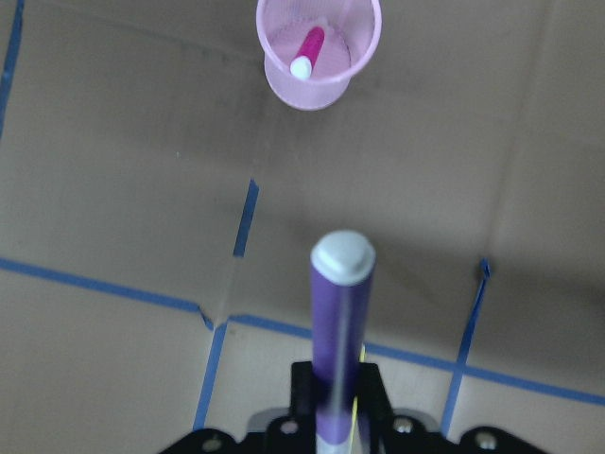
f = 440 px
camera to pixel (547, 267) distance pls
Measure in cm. 42.4
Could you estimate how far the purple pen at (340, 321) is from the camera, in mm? 116
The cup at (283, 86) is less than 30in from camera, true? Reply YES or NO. YES.
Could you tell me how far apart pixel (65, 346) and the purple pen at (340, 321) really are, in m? 0.373
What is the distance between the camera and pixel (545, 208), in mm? 430
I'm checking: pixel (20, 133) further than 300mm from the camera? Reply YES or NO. YES.
